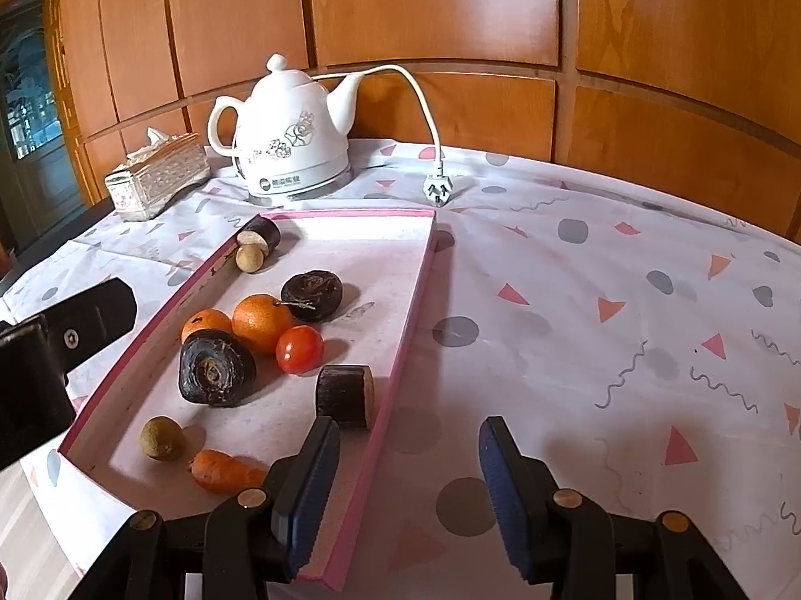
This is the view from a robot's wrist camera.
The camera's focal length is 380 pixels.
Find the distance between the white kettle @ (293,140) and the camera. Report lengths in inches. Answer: 16.0 in.
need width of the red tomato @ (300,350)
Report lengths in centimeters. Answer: 3.1 cm.
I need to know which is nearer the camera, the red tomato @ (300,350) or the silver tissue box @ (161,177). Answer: The red tomato.
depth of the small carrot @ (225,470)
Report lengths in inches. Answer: 6.3 in.
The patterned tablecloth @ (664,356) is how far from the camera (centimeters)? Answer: 23.6 cm.
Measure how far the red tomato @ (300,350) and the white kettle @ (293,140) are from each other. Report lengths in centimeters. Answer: 31.3 cm.
